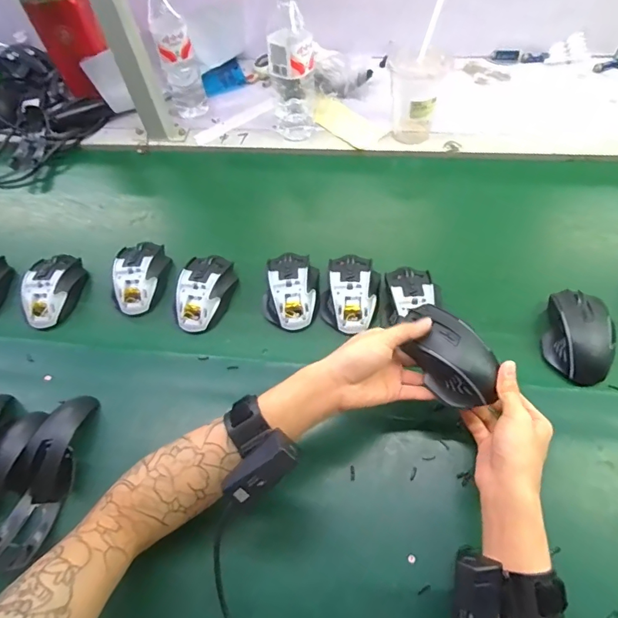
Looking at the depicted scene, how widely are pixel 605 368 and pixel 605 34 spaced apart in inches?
26.64

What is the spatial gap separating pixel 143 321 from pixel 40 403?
0.518 feet

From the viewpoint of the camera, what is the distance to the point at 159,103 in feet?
2.559

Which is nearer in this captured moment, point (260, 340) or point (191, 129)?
point (260, 340)

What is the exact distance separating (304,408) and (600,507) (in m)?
0.307

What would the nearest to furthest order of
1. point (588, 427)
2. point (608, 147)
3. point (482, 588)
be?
point (482, 588) < point (588, 427) < point (608, 147)

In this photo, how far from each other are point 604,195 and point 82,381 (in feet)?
2.474

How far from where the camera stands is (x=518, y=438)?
0.387 meters

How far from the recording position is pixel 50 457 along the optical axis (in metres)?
0.480

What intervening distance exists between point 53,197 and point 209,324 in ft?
1.411

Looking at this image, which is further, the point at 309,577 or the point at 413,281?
the point at 413,281

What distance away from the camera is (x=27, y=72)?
919 millimetres

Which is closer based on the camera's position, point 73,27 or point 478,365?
point 478,365

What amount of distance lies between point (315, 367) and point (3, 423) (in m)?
0.375

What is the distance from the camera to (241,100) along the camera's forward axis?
2.826ft

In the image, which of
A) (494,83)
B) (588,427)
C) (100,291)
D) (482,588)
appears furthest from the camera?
(494,83)

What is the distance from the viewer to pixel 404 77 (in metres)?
0.690

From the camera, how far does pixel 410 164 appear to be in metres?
0.729

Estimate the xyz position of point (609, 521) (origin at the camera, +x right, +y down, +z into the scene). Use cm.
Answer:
(28.7, 20.3, 42.8)

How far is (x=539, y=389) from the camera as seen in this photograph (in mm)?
506

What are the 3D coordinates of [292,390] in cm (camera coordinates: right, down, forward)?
(-1.5, 7.4, 40.4)

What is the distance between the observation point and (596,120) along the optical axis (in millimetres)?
751

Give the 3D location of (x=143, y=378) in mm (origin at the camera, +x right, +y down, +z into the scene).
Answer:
(-207, 86, 553)
